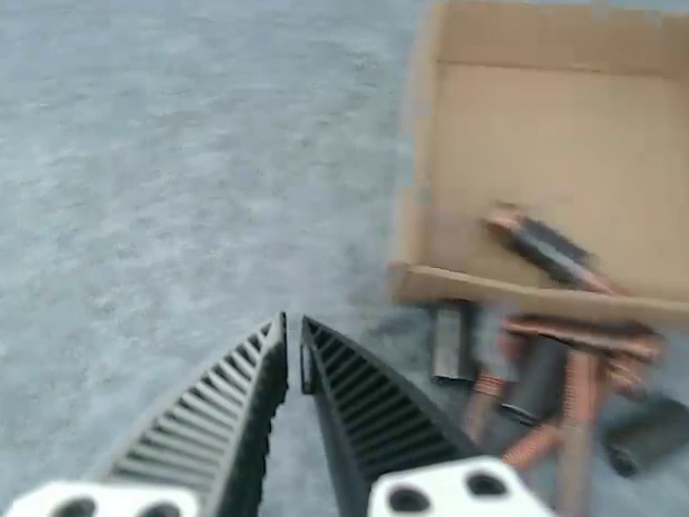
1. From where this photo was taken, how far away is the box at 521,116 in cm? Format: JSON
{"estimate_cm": 28.0}
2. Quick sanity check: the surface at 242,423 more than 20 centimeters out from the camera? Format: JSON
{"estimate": false}
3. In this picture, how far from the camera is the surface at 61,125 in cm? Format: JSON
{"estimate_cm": 30.6}
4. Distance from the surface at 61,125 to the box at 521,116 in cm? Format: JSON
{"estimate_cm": 27.1}
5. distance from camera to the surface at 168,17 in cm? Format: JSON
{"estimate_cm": 34.4}
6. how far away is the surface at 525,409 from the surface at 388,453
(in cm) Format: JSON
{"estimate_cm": 13.5}
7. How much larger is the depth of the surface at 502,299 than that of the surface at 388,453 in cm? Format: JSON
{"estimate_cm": 12.1}
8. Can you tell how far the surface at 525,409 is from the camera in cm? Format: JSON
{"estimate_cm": 20.2}
